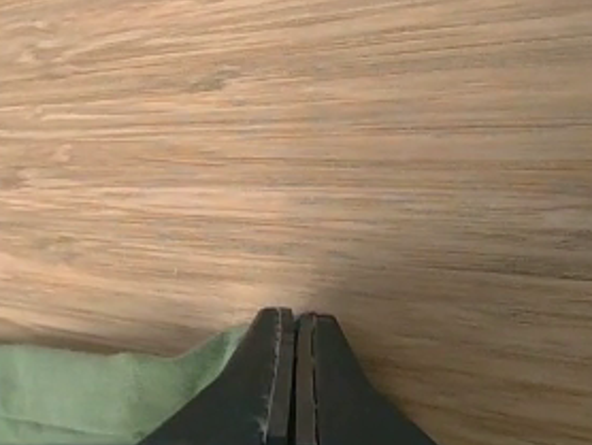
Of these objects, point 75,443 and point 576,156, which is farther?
point 75,443

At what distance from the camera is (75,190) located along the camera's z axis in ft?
0.65

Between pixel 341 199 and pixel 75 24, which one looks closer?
pixel 341 199

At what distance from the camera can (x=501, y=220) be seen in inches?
5.26

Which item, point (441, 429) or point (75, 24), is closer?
point (441, 429)

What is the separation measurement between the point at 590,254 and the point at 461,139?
0.03 m

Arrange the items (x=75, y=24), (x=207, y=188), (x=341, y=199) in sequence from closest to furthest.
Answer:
(x=341, y=199) < (x=207, y=188) < (x=75, y=24)

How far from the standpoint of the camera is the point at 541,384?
5.08 inches

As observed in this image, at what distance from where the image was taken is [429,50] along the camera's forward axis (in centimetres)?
14.2

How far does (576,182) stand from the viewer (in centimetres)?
12.6

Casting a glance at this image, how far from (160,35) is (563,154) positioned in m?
0.09

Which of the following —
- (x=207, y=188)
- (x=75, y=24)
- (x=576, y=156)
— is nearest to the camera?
(x=576, y=156)

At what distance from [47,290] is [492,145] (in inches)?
4.73

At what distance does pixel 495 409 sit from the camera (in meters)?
0.13

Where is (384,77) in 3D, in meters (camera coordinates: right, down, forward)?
(0.016, -0.026, 0.147)

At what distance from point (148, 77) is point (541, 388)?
0.11 meters

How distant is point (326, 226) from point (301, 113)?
2.2cm

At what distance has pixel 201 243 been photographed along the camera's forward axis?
174 millimetres

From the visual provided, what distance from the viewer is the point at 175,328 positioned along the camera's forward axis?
17.8 centimetres

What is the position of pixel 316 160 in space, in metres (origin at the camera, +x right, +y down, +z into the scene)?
(0.004, -0.012, 0.156)

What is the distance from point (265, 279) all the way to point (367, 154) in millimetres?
33

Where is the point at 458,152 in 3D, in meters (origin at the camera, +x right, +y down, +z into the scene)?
(0.027, -0.012, 0.138)

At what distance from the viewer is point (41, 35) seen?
0.682 feet
